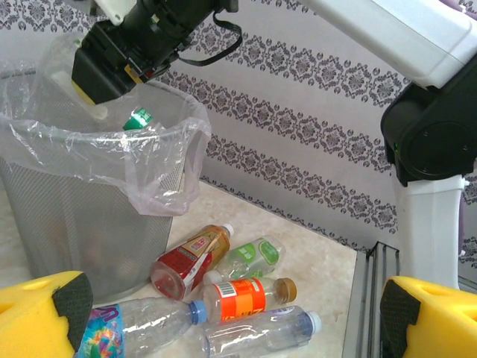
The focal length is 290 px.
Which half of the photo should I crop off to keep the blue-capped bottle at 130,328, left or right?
right

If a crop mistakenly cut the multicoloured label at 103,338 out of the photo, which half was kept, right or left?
right

